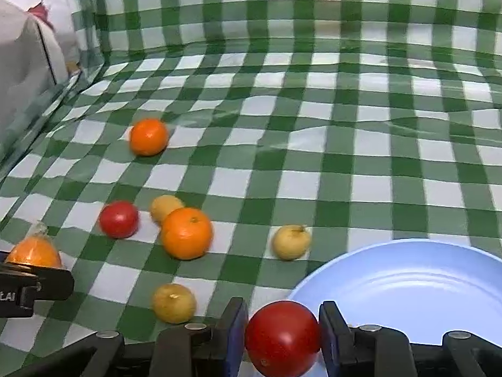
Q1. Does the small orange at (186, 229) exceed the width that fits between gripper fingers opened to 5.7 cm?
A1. no

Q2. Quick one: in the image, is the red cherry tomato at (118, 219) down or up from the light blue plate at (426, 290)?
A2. up

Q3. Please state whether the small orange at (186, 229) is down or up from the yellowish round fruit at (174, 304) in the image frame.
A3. up

